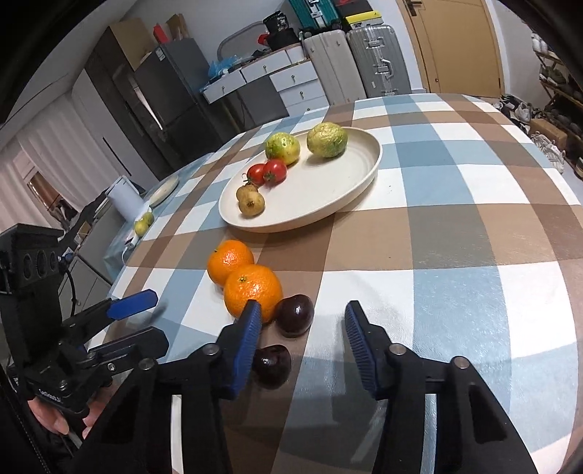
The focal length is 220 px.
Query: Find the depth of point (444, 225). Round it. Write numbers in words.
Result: fifteen centimetres
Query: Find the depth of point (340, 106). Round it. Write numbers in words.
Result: forty-five centimetres
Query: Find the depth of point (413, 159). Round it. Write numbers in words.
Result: twenty-two centimetres
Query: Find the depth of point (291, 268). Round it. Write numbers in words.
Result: nineteen centimetres
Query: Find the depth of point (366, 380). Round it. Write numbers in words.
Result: eight centimetres
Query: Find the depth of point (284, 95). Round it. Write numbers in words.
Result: one hundred fifty-nine centimetres
